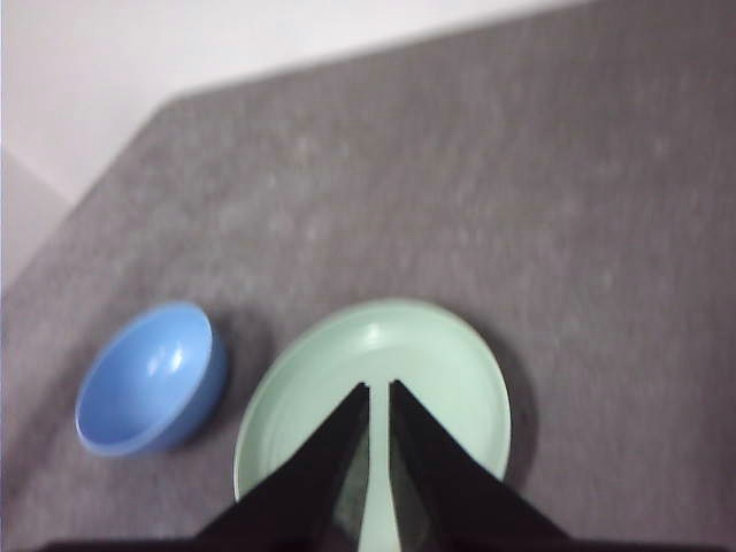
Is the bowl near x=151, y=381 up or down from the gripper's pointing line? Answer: Down.
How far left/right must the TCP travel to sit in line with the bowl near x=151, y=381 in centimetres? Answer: Left: 21.0 cm.
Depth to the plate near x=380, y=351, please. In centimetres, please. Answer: 40.1 cm.
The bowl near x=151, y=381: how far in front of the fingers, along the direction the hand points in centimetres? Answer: 31.1 cm.
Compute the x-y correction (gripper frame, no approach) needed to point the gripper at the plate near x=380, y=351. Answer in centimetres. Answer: Right: 0.2 cm, down: 12.9 cm.
